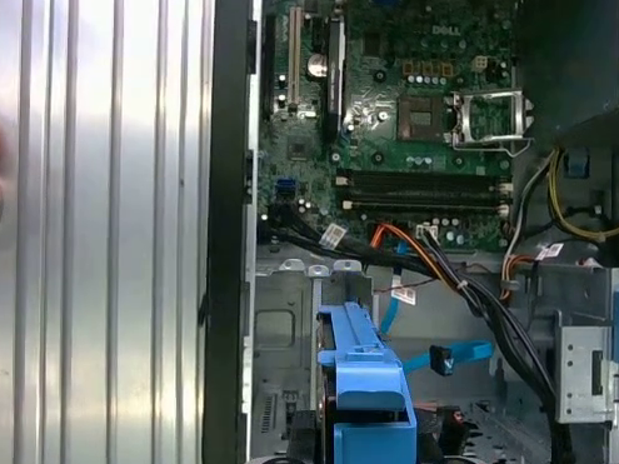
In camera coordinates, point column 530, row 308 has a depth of 15.0 inches.
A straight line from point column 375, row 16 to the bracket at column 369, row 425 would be 16.4 inches long.
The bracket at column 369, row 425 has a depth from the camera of 4.9 inches.
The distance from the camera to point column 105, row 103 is 18.2 inches.
